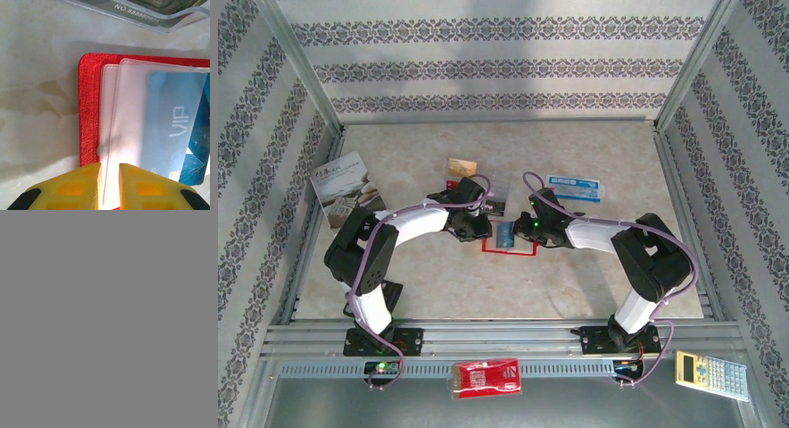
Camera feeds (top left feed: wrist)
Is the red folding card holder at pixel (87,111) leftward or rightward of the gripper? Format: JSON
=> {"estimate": "left"}
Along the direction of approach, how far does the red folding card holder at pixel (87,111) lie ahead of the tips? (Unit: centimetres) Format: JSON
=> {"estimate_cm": 1.5}
